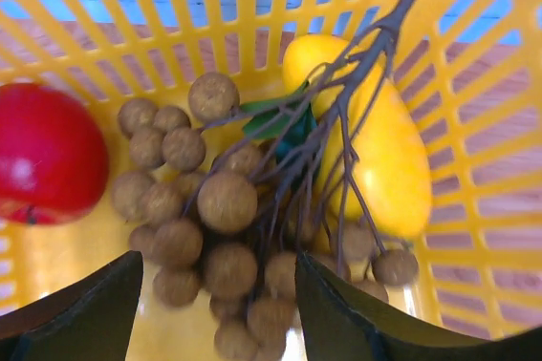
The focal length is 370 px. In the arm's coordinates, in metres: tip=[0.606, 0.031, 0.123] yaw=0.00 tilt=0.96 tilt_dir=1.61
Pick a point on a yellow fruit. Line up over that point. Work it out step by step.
Yellow fruit: pixel (392, 170)
Spot straight below the gripper: (220, 260)
Offset right in the image ~ 0.080 m
Offset up in the image ~ 0.042 m
Image right, in the arm's axes = (cos(yaw), sin(yaw)) = (cos(0.00), sin(0.00)) = (1.000, 0.000)
Image up, in the arm's axes = (-sin(yaw), cos(yaw)) = (0.000, 1.000)
Move = offset right * image right + offset up * image up = 0.080 * (1.000, 0.000) + 0.042 * (0.000, 1.000) = (0.080, 0.042) m
Target = tip + move = (0.606, 0.031) + (0.080, 0.042) = (0.686, 0.073) m
Distance to move = sqrt(0.080**2 + 0.042**2) = 0.090 m
Already lined up (within 0.02 m)? 0.090 >= 0.02, so no
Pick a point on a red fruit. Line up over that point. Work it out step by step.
Red fruit: pixel (29, 158)
Spot straight below the gripper: (220, 260)
Offset right in the image ~ -0.092 m
Offset up in the image ~ 0.048 m
Image right, in the arm's axes = (cos(yaw), sin(yaw)) = (cos(0.00), sin(0.00)) = (1.000, 0.000)
Image up, in the arm's axes = (-sin(yaw), cos(yaw)) = (0.000, 1.000)
Move = offset right * image right + offset up * image up = -0.092 * (1.000, 0.000) + 0.048 * (0.000, 1.000) = (-0.092, 0.048) m
Target = tip + move = (0.606, 0.031) + (-0.092, 0.048) = (0.514, 0.079) m
Distance to move = sqrt((-0.092)**2 + 0.048**2) = 0.104 m
Already lined up (within 0.02 m)? 0.104 >= 0.02, so no
